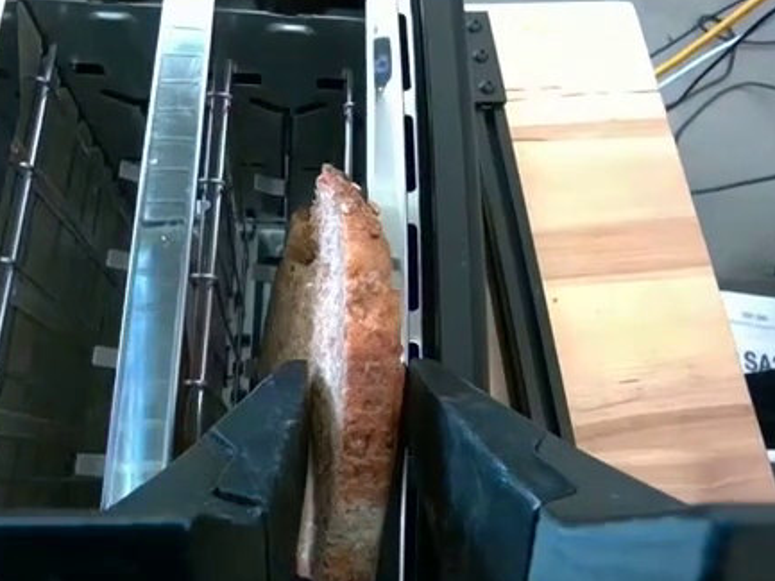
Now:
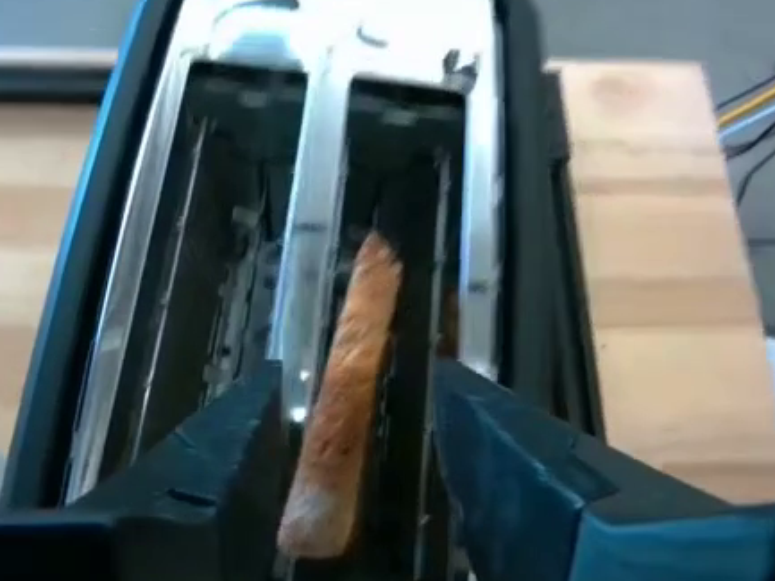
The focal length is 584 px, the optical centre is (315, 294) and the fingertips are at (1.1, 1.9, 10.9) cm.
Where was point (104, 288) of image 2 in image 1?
out of view
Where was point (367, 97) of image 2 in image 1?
[244, 1]
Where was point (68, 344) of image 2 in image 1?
out of view
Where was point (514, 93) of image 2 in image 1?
out of view
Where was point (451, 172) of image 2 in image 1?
[353, 90]
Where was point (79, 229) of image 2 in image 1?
out of view
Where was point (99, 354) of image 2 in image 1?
out of view
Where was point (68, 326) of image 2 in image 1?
out of view
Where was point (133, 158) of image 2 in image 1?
out of view
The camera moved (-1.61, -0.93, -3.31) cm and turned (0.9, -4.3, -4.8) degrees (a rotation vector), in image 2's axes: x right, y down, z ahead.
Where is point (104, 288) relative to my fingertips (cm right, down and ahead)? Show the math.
Match in image 1: out of view, so can't triangulate
Depth by eye: about 15.1 cm
Right of the camera = (x - centre x) * depth / focal length = (104 - 315) * 15.1 / 584 = -5.5 cm
Down from the camera = (y - centre y) * depth / focal length = (288 - 294) * 15.1 / 584 = -0.2 cm
Offset = (right, down, depth) - fingertips = (-5.5, -0.2, 15.1) - (1.1, 1.9, 10.9) = (-6.6, -2.1, 4.2) cm
Between the fingers? no
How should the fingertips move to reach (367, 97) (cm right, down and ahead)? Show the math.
Match in image 1: (244, 1)
Lens distortion: small
Corrected for the turn = (244, 1) rotated by (-0.9, 4.3, 4.8) degrees = (312, 11)
Shift in y = 11 - 97 = -86 px
Pixels from centre = 11 - 294 = -283 px
Depth = (focal length * move down - pixels from centre * move ahead) / shift = (584 * (-0.93) - (-283) * (-3.31)) / (-86) = (-543.12 - 936.73) / (-86) = -1479.85 / (-86) = 17.2 cm
Right of the camera = (x - centre x) * depth / focal length = (367 - 315) * 17.2 / 584 = 1.5 cm
Down from the camera = (y - centre y) * depth / focal length = (97 - 294) * 17.2 / 584 = -5.8 cm
Offset = (right, down, depth) - fingertips = (1.5, -5.8, 17.2) - (1.1, 1.9, 10.9) = (0.4, -7.7, 6.3) cm
Between the fingers? no
